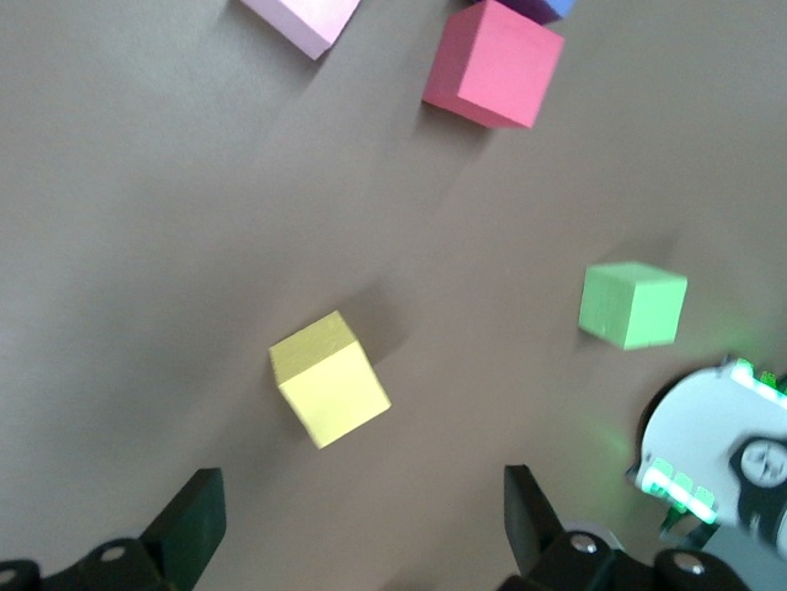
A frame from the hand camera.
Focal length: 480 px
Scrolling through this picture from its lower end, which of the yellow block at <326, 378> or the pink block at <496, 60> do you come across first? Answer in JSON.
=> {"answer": "the yellow block"}
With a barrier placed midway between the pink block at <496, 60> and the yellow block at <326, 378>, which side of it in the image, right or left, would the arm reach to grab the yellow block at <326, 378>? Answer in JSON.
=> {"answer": "left"}
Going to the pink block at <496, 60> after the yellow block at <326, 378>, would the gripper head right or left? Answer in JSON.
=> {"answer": "right"}
